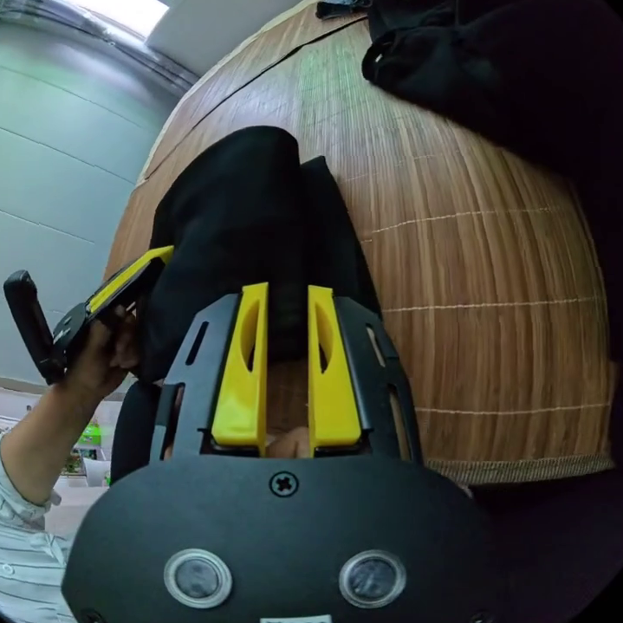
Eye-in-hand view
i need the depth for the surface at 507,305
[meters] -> Approximately 0.158 meters.
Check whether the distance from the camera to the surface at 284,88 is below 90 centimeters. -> Yes
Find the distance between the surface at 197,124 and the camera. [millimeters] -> The surface at 197,124 sits about 730 millimeters away.
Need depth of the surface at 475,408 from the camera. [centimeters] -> It's roughly 15.5 centimeters from the lens.
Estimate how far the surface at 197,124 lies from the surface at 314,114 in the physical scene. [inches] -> About 28.8 inches apart.
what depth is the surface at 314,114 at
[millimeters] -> 339 millimeters from the camera.
